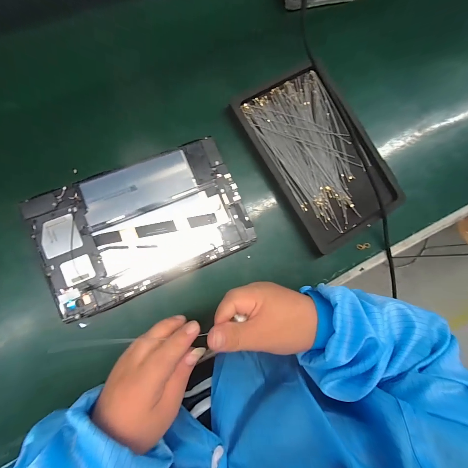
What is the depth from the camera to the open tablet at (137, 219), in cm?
30.3
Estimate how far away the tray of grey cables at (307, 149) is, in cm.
34.5
